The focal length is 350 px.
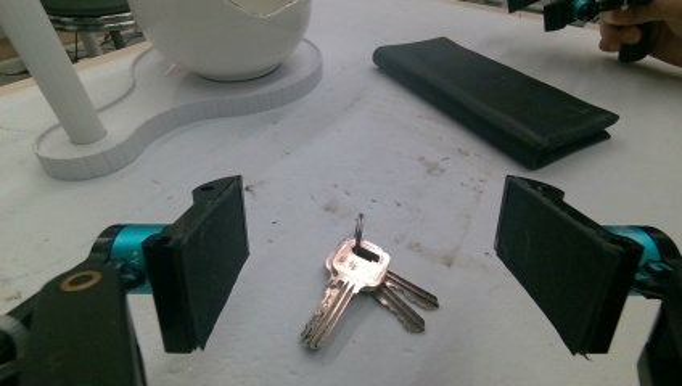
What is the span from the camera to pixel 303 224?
0.188m

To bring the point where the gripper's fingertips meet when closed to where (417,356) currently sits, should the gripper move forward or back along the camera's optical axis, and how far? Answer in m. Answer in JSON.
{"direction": "forward", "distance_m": 0.024}

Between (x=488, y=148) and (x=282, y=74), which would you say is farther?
(x=282, y=74)

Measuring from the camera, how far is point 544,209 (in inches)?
3.43

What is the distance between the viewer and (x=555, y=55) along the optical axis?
38.8cm

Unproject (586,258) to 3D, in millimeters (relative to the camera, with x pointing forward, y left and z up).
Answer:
(73, -52, -14)

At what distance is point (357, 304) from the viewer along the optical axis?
154 mm

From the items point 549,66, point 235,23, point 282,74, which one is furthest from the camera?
point 549,66

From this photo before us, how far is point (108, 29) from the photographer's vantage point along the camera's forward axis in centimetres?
90.8

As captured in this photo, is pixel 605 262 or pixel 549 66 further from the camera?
pixel 549 66

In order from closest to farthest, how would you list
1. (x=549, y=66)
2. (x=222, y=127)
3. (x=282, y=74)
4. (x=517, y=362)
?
(x=517, y=362) → (x=222, y=127) → (x=282, y=74) → (x=549, y=66)

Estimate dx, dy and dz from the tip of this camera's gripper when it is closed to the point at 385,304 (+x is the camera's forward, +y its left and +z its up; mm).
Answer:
(40, -10, -42)

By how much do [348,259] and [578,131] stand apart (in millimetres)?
186

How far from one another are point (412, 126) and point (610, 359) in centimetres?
18.1

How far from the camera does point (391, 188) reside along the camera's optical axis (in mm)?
212

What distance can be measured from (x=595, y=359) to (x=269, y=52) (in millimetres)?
266

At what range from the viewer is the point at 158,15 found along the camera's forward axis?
0.753ft

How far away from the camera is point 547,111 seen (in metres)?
0.249

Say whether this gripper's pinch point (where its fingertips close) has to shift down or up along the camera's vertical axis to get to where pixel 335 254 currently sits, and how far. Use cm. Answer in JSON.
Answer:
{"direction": "down", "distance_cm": 2.3}

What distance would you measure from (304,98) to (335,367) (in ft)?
0.718

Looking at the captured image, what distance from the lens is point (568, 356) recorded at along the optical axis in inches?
5.49

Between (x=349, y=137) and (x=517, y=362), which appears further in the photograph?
(x=349, y=137)

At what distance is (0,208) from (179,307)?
19.5cm

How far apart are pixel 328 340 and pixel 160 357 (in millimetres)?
66

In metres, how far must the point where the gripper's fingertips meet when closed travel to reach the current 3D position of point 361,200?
0.090

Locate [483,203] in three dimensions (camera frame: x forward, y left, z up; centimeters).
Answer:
(20.4, -8.3, -0.6)

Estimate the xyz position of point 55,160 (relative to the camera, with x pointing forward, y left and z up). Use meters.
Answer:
(0.204, 0.168, 0.020)
